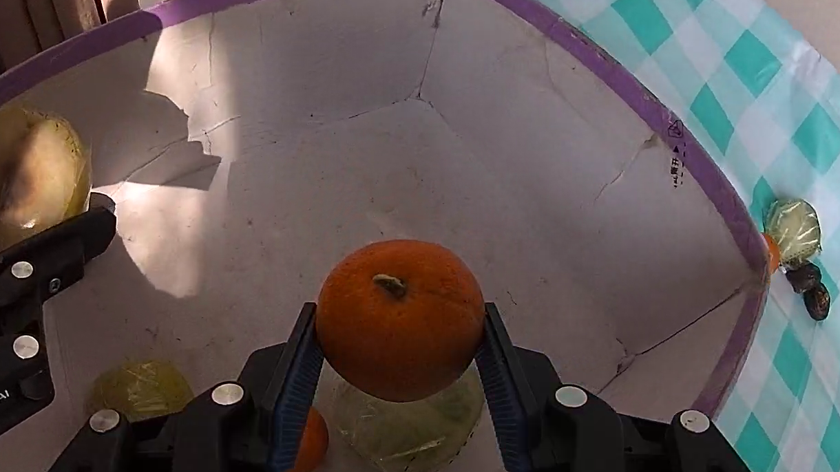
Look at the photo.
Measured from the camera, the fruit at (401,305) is 9.6 centimetres away.
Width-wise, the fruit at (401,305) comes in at 4.2 centimetres.
